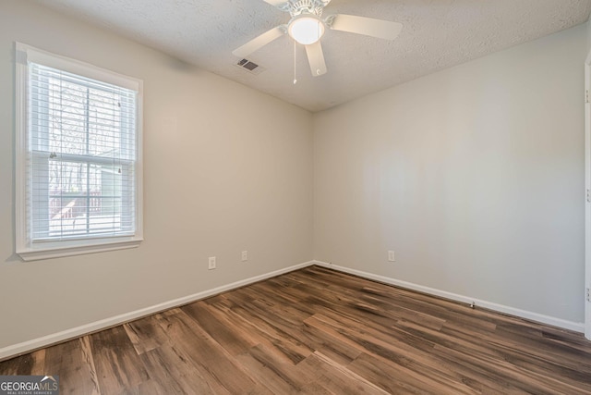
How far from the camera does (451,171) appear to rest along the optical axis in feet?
8.55

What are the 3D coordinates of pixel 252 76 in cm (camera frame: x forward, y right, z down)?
(278, -50, -141)

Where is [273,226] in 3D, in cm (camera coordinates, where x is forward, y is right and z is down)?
(338, -31, 41)

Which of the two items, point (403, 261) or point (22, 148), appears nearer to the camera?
point (22, 148)

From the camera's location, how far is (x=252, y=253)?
3105 millimetres

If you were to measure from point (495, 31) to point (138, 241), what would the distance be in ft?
11.9

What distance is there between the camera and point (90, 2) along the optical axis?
1.72 metres

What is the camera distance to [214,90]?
2725mm

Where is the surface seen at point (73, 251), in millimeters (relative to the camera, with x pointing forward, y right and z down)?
(1873, -1746, 421)

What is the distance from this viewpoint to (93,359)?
1629 mm

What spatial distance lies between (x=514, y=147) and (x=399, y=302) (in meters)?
1.87

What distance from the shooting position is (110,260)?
204 cm

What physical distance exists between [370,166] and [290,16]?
2032 millimetres

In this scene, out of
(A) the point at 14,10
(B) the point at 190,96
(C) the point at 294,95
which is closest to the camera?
(A) the point at 14,10

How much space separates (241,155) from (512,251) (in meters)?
3.01

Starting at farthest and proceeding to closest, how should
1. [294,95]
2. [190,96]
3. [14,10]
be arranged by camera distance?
1. [294,95]
2. [190,96]
3. [14,10]

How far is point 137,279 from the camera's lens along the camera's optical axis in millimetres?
2186

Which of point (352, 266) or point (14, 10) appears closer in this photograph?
point (14, 10)

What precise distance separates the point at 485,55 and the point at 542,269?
208cm

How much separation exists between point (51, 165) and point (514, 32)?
389cm

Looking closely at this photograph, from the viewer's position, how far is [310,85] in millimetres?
2973

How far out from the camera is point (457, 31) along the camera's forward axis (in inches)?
79.3
